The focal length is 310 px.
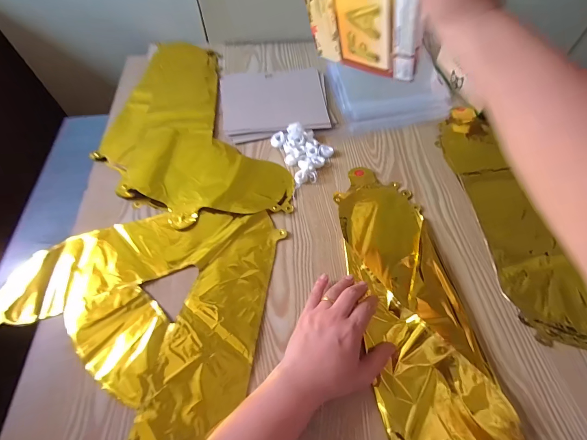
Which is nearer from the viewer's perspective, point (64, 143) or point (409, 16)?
point (409, 16)

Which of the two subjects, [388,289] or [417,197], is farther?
[417,197]

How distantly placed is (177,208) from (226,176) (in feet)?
0.306

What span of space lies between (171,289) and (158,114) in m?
0.342

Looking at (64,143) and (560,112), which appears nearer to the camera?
(560,112)

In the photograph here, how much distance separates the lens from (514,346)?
360 millimetres

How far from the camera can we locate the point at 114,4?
84.3 centimetres

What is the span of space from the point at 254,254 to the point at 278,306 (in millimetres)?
80

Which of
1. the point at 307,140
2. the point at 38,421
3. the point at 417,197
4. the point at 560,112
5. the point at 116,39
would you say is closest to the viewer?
the point at 560,112

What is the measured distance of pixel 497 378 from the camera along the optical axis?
340mm

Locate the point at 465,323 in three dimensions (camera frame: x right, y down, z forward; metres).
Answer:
(0.207, 0.124, 0.368)

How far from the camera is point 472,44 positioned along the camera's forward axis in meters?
0.238

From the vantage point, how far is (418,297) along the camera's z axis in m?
0.386

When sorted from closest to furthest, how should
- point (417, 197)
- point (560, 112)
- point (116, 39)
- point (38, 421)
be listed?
point (560, 112)
point (38, 421)
point (417, 197)
point (116, 39)

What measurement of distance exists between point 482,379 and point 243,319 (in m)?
0.275

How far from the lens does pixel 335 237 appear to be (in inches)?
17.23

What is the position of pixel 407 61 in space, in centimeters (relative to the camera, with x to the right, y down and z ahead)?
(14.2, -19.9, 38.3)

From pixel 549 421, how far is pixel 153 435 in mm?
412

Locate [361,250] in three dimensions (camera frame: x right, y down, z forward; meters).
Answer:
(0.094, 0.042, 0.421)

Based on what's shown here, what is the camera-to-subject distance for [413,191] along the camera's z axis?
48.5 centimetres

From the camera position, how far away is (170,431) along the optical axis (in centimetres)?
31.9

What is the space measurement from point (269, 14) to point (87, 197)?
1.790ft

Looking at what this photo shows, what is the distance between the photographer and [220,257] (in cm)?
42.6
